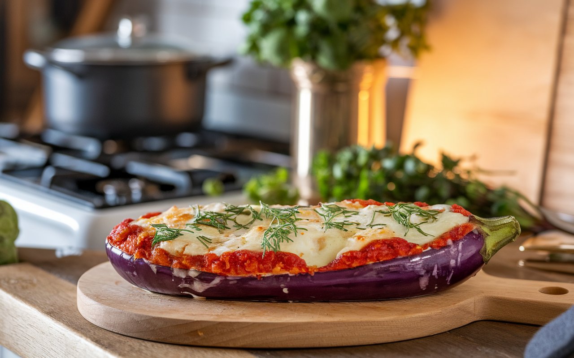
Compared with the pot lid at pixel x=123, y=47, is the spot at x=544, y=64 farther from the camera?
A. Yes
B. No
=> B
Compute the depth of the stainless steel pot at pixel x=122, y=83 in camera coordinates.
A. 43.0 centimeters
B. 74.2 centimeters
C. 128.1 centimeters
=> C
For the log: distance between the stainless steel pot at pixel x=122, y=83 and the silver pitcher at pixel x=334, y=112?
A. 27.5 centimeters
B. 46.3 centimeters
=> A
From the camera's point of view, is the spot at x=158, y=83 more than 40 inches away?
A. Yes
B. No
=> A
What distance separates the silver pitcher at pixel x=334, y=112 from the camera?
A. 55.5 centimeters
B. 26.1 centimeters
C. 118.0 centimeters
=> C
